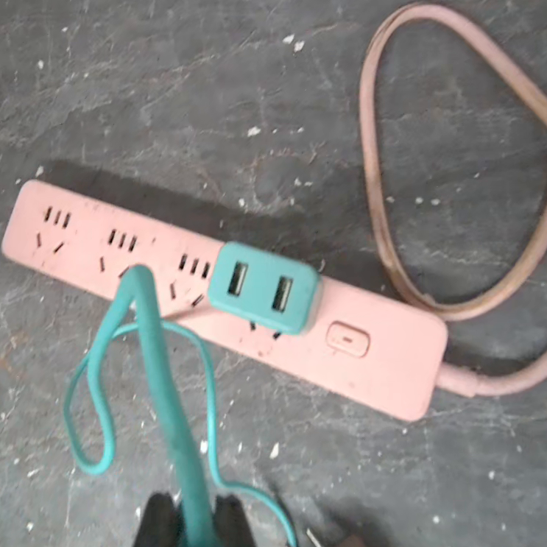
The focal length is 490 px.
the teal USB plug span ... 1.6 inches
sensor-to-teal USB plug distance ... 7.4 inches
